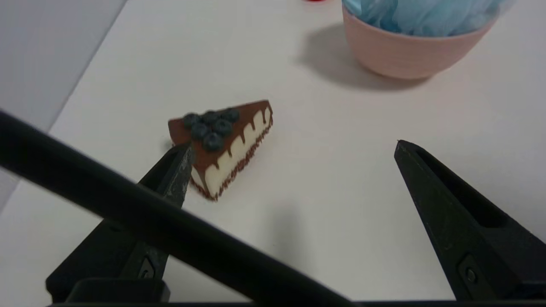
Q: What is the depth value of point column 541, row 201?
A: 216 millimetres from the camera.
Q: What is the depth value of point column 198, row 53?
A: 382 millimetres from the camera.
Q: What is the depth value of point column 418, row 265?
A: 195 millimetres from the camera.
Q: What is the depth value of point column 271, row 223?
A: 223 millimetres from the camera.
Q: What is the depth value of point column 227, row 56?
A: 371 millimetres from the camera.
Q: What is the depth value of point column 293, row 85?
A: 325 millimetres from the camera.
